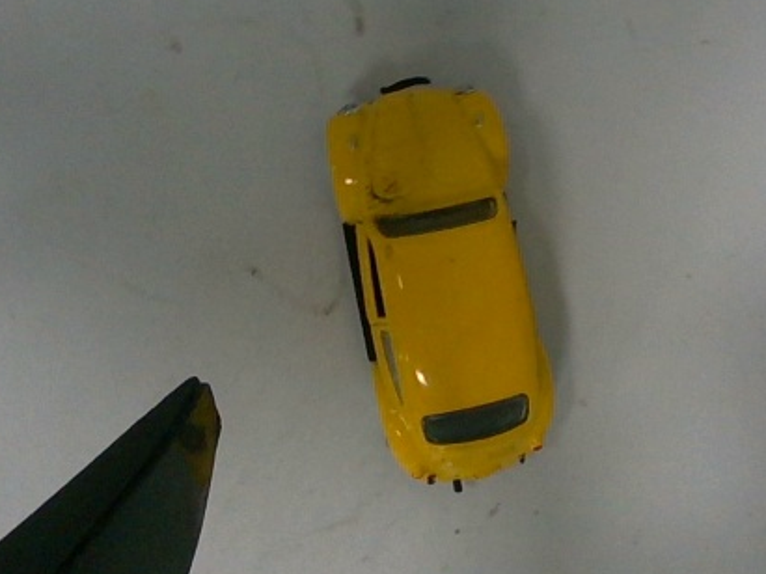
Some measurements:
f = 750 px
**Before I pick it up, is the toy wider than 3 centimetres? Reply YES or NO.**
YES

**Where along the depth axis is the table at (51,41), counting from the camera? Round it. Say it as you would aloud.**
twenty centimetres

**What depth would a depth sensor at the camera report for the toy? Round it. Say it as you would aloud.**
seventeen centimetres

**Whats the length of the toy
Round it. Say it as you would aloud.**
ten centimetres

